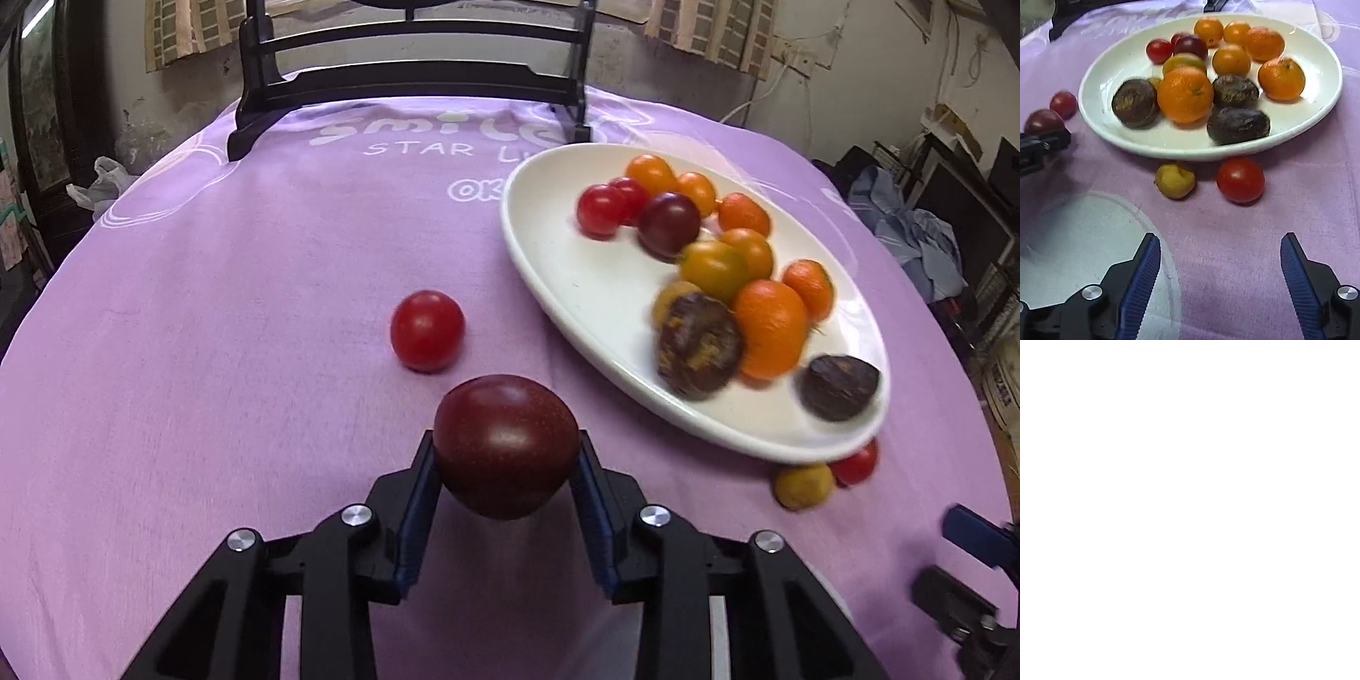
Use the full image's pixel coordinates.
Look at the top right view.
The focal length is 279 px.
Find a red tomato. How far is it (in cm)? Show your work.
Position in the image: (1240, 180)
Edges: (1216, 183), (1265, 179)
Apparent size = √((1265 - 1216)² + (183 - 179)²) = 49 px
Actual size ≈ 3.2 cm
Depth = focal length × actual size / apparent size = 279 × 3.2 / 49 = 18.2 cm
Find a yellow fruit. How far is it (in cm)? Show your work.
Position in the image: (1175, 180)
Edges: (1157, 169), (1191, 192)
Apparent size = √((1191 - 1157)² + (192 - 169)²) = 41 px
Actual size ≈ 2.8 cm
Depth = focal length × actual size / apparent size = 279 × 2.8 / 41 = 19.1 cm
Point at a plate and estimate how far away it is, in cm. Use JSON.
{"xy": [1324, 87], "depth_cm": 23.7}
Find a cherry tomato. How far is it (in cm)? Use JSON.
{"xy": [1064, 103], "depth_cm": 26.0}
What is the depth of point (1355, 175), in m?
0.192
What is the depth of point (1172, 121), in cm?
22.2
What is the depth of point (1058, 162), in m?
0.229
